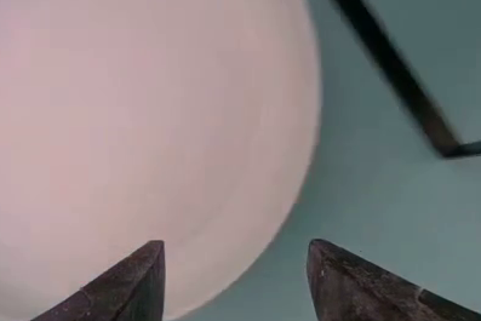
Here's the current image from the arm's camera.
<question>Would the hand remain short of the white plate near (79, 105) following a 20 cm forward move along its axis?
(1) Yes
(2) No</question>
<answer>2</answer>
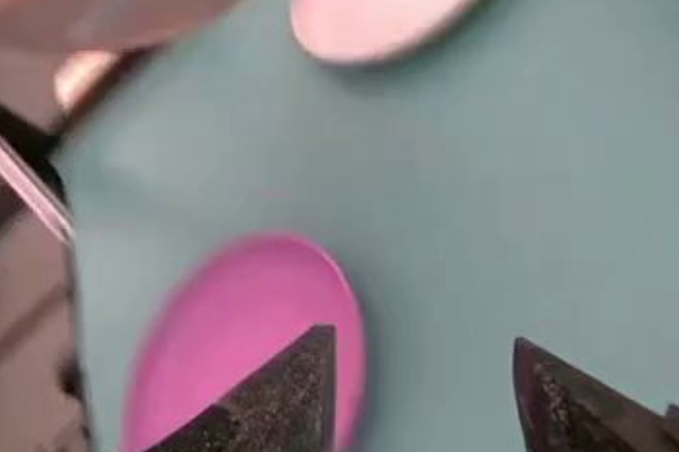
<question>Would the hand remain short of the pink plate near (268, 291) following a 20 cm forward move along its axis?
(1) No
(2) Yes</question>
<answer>2</answer>
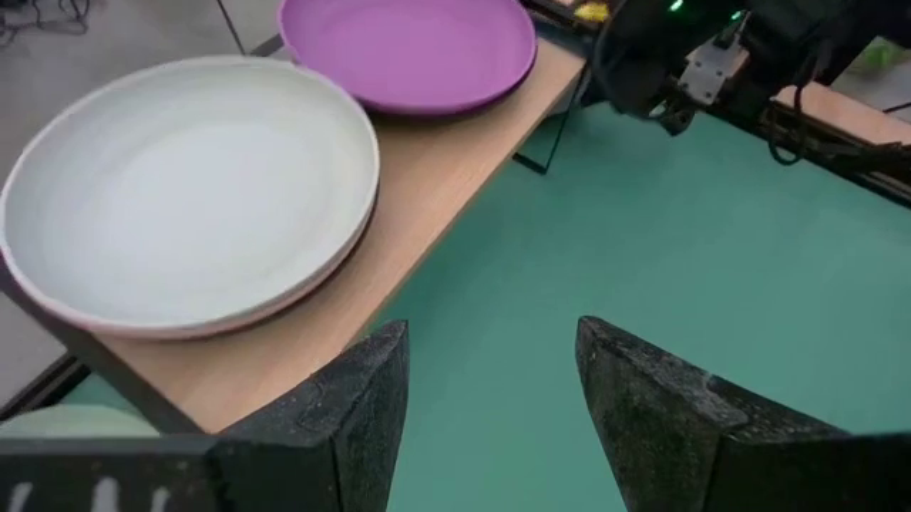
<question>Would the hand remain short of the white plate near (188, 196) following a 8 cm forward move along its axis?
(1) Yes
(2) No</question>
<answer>1</answer>
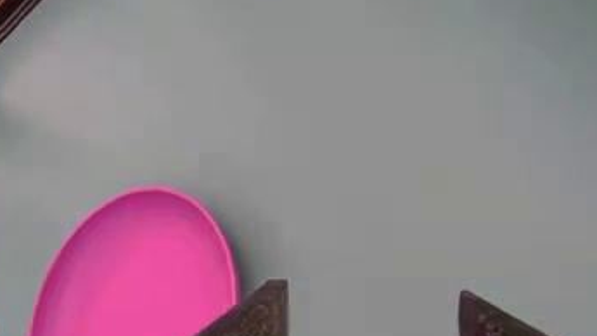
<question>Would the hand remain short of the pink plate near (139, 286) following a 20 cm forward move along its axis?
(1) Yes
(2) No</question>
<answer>1</answer>
